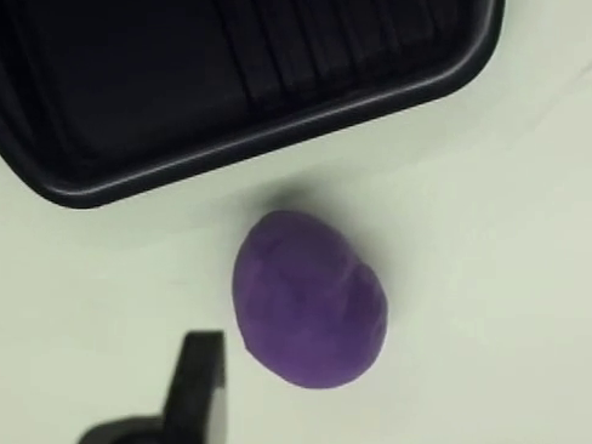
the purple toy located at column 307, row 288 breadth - 8.1 cm.
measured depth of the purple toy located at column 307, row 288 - 39.4 cm.
